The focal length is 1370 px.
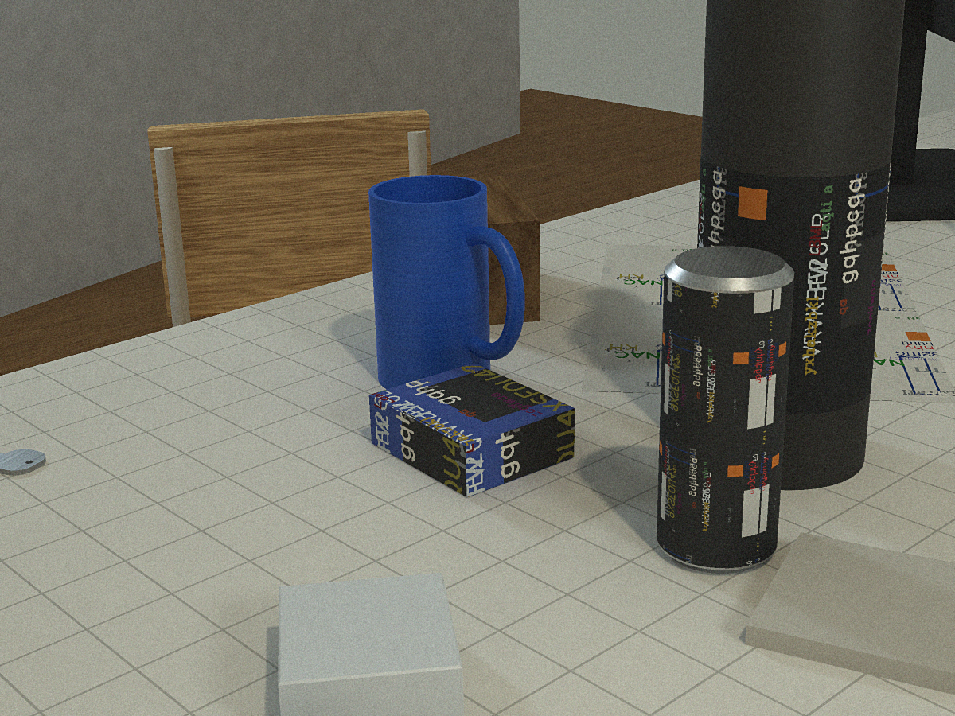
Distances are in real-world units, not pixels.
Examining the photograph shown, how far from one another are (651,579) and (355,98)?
4.564m

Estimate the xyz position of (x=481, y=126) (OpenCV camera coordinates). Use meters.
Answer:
(0.018, -0.968, 5.745)

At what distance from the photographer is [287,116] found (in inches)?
185.43

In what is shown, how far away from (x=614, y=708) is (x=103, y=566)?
245mm

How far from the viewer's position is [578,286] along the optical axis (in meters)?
0.969

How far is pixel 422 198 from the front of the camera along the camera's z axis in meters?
0.807

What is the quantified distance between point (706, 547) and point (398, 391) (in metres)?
0.203

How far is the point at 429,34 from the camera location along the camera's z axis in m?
5.314

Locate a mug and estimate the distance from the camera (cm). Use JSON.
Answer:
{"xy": [437, 278], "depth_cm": 75.8}

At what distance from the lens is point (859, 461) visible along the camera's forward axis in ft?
2.235

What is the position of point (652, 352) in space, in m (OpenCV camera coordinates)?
(0.107, -0.004, 0.844)

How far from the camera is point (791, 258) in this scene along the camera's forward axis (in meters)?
0.624

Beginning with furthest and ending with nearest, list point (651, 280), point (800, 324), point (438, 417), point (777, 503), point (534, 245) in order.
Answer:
1. point (651, 280)
2. point (534, 245)
3. point (438, 417)
4. point (800, 324)
5. point (777, 503)

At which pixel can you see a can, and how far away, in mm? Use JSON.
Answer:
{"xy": [723, 406], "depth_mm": 561}

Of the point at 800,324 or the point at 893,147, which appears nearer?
the point at 800,324

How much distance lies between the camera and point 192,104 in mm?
4324

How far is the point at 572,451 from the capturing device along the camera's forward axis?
0.702 m

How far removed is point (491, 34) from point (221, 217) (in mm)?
3795

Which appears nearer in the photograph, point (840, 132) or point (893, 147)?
point (840, 132)
